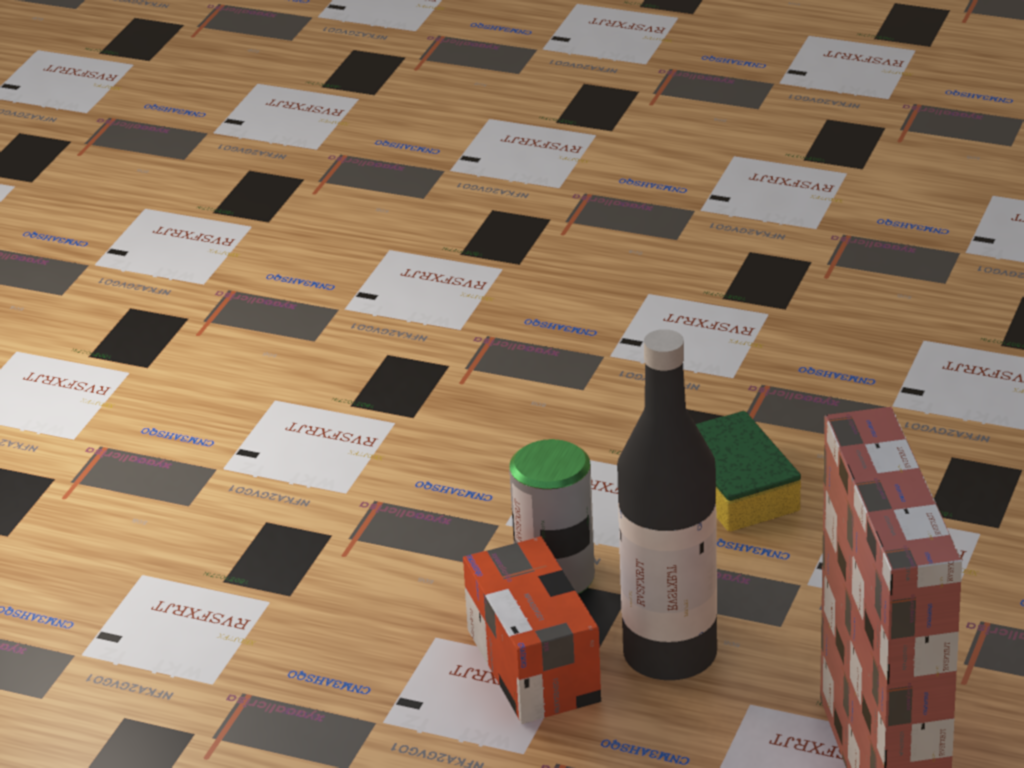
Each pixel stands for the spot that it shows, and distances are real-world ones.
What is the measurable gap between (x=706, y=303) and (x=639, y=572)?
1.808ft

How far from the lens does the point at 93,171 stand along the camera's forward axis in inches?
121.81

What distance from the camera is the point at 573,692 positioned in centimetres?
236.0

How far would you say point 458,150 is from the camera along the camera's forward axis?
121.86 inches

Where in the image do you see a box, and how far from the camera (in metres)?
(886, 600), 2.084 metres

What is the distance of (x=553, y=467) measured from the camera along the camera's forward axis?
2.431m

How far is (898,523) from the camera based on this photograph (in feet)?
6.893

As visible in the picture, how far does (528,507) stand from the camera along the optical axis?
7.981ft

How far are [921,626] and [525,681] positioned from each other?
372mm

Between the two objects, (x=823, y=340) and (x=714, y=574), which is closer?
(x=714, y=574)

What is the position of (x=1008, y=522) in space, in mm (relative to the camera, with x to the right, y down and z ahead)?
(420, 117, 2543)

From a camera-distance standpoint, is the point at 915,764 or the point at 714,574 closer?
the point at 915,764

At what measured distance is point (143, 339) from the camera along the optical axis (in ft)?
9.294

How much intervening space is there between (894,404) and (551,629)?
1.656 feet

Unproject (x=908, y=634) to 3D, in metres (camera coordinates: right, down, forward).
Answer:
(0.276, 0.174, 2.094)

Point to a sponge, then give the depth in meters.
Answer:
(749, 473), 2.551 meters

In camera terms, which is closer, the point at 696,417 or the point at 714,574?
the point at 714,574

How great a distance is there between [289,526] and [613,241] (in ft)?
1.728

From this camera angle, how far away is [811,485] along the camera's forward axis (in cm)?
259.8
